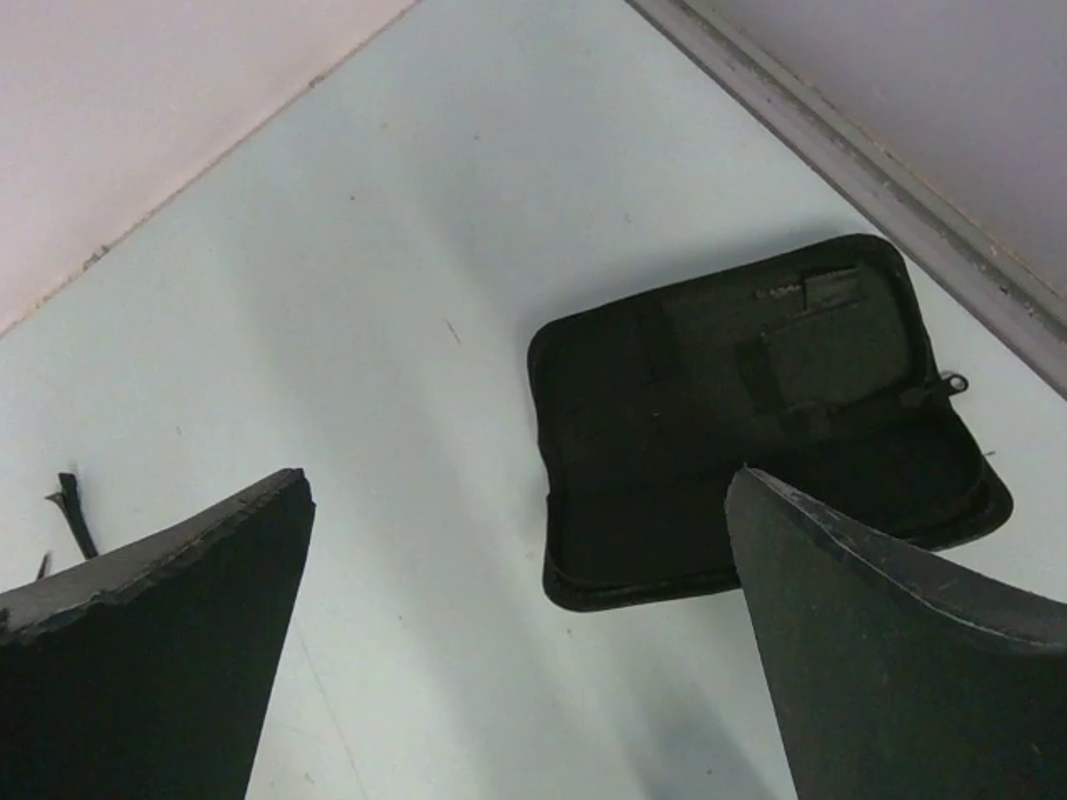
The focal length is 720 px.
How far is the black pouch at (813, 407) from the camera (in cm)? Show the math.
Actual span ≈ 22.6 cm
Opposite edges: (544, 460), (962, 378)
Span in the image = √((962 − 544)² + (460 − 378)²) = 426 px
Depth = focal length × actual span ÷ span in the image = 720 × 22.6 ÷ 426 = 38.2 cm
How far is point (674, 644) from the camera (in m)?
0.37
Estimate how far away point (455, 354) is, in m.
0.48
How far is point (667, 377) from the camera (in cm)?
41.0
